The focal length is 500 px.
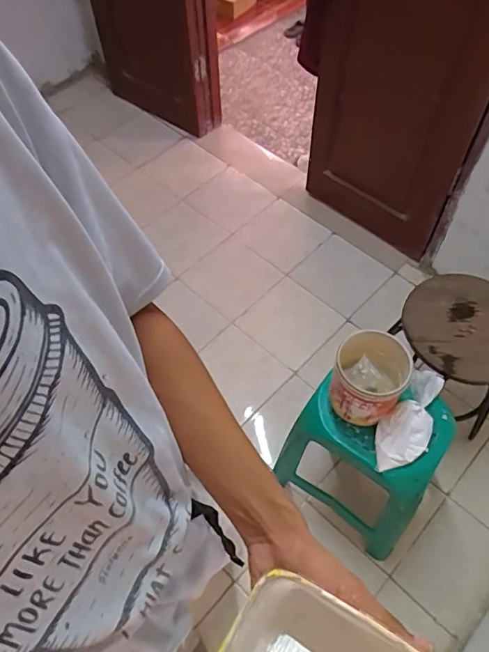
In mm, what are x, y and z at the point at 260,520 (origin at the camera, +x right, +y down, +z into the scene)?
(14, 164, 422)

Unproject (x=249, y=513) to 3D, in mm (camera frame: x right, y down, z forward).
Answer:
(4, 159, 427)

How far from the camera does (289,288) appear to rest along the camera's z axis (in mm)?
1942

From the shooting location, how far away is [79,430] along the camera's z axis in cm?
33.2

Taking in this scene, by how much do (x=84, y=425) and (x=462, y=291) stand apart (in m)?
1.194

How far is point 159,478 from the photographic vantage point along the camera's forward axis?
42.1cm

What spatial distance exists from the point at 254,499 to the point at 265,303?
1529mm

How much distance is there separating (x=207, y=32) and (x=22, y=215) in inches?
90.92

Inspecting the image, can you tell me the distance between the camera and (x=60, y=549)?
0.346 m

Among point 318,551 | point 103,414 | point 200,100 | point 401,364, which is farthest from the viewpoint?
point 200,100

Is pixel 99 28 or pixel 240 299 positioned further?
pixel 99 28

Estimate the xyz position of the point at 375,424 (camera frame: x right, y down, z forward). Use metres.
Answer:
(0.284, 0.213, 1.082)

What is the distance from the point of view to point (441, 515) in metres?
1.441

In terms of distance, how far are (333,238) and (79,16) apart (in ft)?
5.396

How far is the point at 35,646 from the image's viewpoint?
34.2 centimetres

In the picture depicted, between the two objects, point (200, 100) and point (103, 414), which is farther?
point (200, 100)

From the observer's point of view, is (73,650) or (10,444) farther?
(73,650)

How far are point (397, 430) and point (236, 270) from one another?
1.118 meters

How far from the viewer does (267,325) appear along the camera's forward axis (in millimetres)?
1869

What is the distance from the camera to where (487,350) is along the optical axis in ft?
4.200

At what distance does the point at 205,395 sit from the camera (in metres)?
0.459

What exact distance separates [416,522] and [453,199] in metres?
0.996

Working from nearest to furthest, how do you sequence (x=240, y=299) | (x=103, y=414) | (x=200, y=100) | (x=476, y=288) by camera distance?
1. (x=103, y=414)
2. (x=476, y=288)
3. (x=240, y=299)
4. (x=200, y=100)
